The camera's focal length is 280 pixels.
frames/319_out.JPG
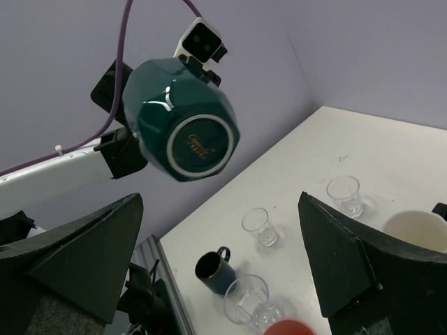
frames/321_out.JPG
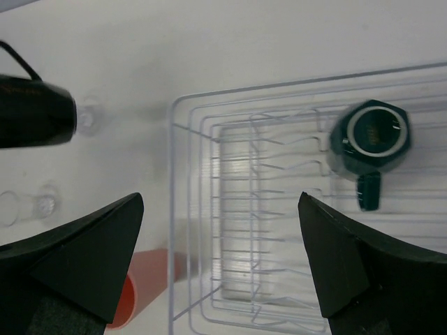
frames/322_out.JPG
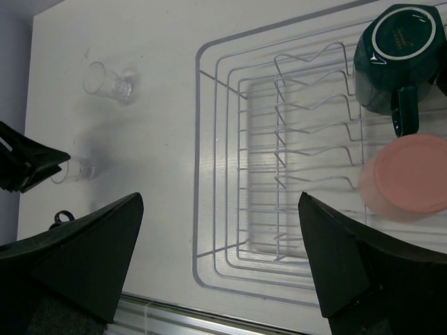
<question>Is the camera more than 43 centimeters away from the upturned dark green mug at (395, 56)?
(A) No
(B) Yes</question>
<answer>A</answer>
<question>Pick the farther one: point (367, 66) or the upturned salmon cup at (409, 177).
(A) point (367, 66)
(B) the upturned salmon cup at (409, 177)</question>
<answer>A</answer>
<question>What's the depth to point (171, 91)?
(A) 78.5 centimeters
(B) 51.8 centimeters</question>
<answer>B</answer>
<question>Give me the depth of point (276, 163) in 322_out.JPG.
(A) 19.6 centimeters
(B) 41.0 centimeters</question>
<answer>B</answer>
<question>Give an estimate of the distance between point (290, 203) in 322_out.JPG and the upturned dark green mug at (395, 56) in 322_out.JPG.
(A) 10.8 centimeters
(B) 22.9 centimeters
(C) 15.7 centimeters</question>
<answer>B</answer>
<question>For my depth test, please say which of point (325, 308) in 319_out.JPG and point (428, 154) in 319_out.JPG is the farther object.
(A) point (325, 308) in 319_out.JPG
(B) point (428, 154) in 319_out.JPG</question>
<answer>B</answer>
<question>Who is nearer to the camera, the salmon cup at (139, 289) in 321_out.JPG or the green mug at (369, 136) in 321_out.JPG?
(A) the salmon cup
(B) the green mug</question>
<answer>B</answer>
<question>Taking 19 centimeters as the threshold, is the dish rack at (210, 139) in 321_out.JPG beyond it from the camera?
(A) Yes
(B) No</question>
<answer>A</answer>
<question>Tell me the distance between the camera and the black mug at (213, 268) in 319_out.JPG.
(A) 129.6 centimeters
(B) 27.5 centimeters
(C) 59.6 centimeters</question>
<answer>C</answer>
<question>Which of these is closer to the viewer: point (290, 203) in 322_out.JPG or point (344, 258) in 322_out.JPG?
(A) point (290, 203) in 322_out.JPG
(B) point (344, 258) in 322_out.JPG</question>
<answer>B</answer>
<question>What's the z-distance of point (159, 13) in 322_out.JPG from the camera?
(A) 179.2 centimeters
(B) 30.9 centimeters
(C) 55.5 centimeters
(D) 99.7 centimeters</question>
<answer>C</answer>
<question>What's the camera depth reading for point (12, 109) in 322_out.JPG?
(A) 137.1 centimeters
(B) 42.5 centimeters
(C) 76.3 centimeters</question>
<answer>C</answer>
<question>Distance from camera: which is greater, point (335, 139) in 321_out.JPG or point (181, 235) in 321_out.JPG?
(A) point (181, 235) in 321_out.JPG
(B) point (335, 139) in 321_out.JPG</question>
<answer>A</answer>
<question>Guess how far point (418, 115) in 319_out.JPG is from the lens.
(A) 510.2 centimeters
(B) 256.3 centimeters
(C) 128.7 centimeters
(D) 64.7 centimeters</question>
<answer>D</answer>
